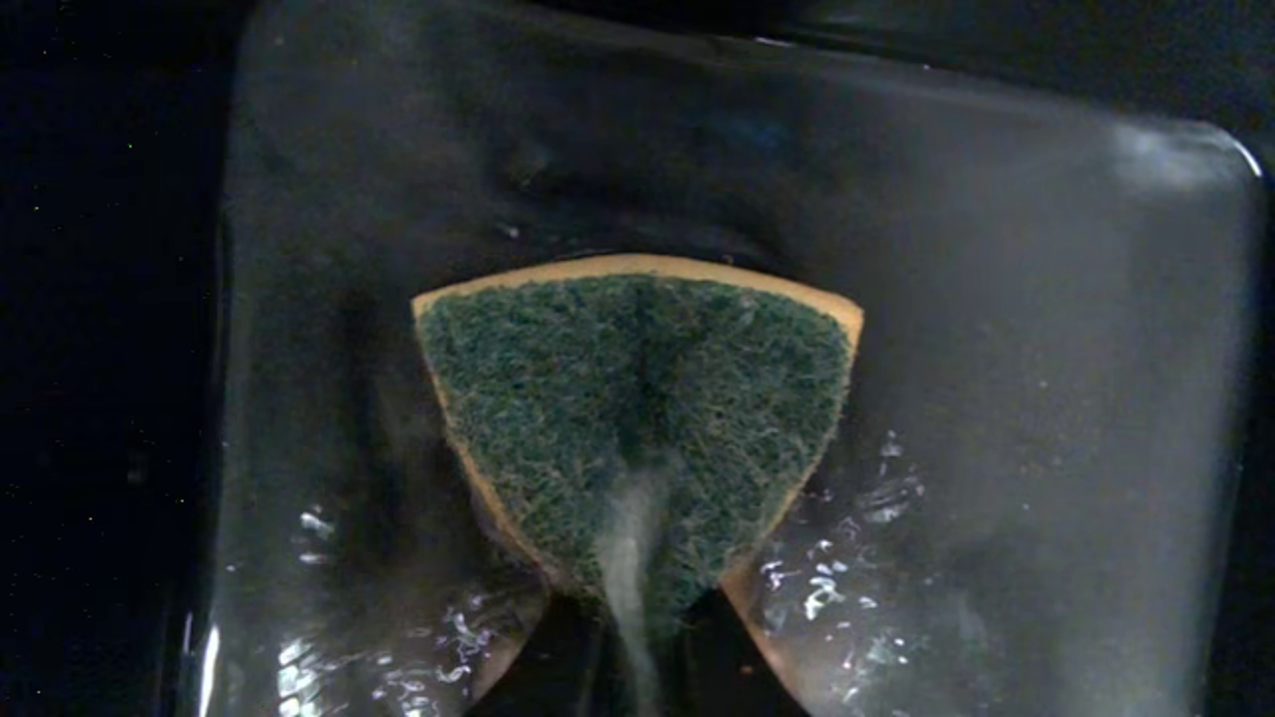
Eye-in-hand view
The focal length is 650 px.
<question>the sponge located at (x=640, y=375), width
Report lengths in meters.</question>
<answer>0.050 meters</answer>
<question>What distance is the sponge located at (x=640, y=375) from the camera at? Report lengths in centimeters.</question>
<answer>8.3 centimeters</answer>
